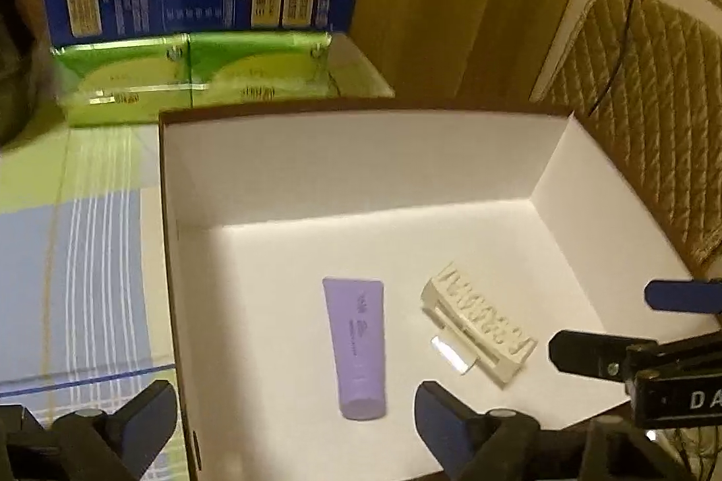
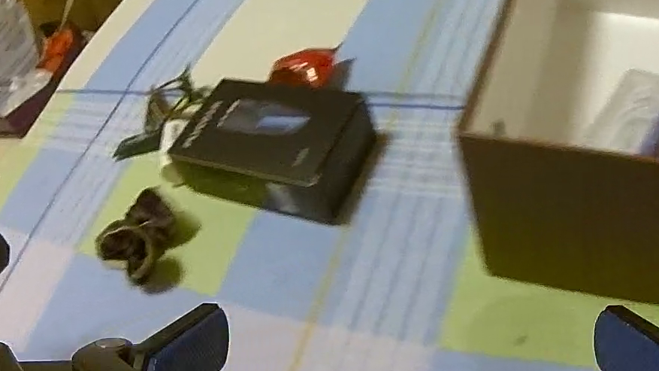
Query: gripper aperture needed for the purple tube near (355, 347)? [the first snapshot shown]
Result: 3.4 centimetres
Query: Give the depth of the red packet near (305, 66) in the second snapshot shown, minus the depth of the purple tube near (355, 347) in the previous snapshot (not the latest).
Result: 10.7 centimetres
